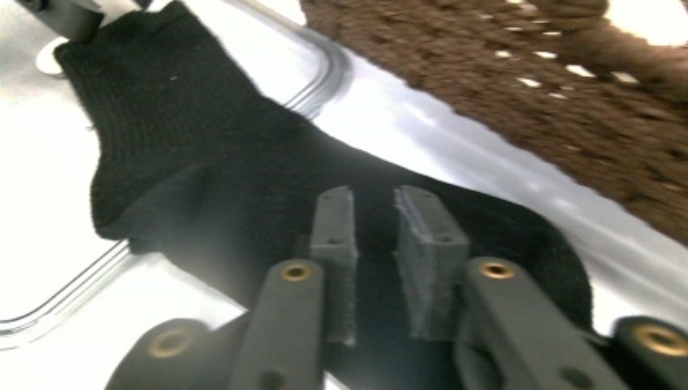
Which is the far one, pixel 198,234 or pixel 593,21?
pixel 198,234
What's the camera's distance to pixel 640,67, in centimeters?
9.7
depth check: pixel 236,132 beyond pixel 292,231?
yes
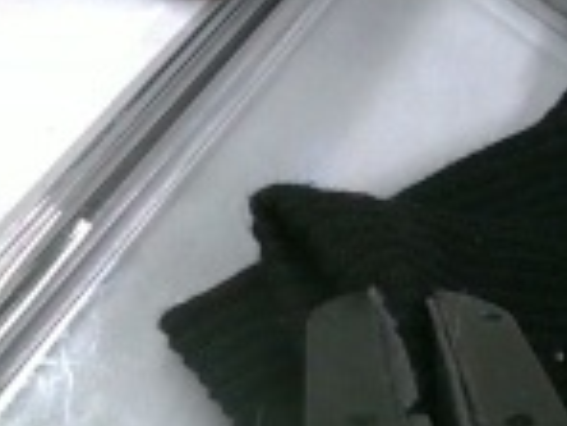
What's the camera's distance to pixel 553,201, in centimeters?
15.2
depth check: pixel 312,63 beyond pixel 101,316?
yes
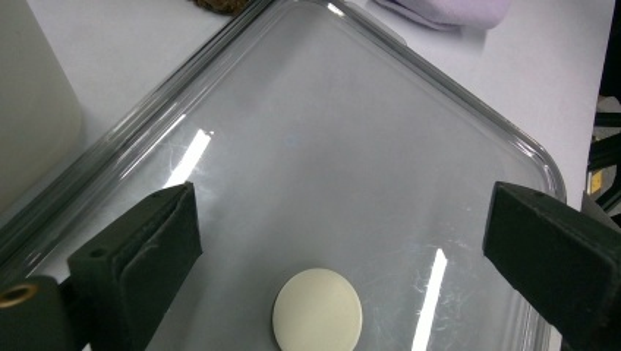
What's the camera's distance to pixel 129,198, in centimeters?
11.5
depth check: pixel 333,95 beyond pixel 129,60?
yes
